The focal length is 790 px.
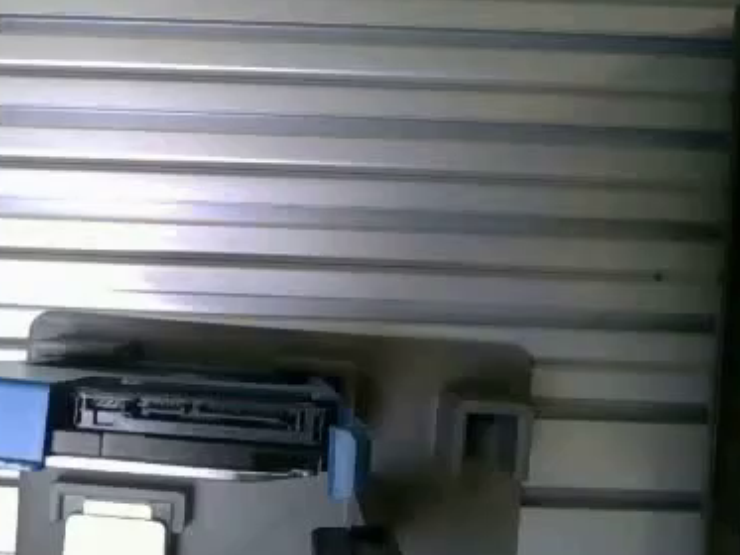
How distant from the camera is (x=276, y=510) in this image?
33.2 centimetres

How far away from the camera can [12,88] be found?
0.33 m

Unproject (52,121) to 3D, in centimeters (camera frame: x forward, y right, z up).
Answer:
(33.5, -13.9, 6.8)

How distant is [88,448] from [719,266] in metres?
0.28

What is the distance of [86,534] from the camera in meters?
0.31

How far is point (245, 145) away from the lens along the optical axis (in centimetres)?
34.0

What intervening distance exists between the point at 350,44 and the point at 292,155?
54 mm

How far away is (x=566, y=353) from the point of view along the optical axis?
350 millimetres

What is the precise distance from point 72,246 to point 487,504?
0.696ft

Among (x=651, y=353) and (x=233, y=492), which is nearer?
(x=233, y=492)

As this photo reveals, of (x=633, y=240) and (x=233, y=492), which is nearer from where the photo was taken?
(x=233, y=492)

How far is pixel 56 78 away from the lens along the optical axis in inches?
13.20

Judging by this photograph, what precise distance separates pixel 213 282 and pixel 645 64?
208mm

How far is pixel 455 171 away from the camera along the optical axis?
1.140 ft

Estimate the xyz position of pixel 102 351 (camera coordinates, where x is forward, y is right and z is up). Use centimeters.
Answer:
(32.5, -11.4, -3.2)

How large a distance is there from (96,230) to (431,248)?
0.15m

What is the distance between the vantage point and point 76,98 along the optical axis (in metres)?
0.34

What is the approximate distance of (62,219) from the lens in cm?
33.4

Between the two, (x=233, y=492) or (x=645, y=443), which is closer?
(x=233, y=492)

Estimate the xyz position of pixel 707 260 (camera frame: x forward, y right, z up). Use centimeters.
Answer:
(35.5, 14.4, 0.7)

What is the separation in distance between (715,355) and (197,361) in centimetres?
22.4
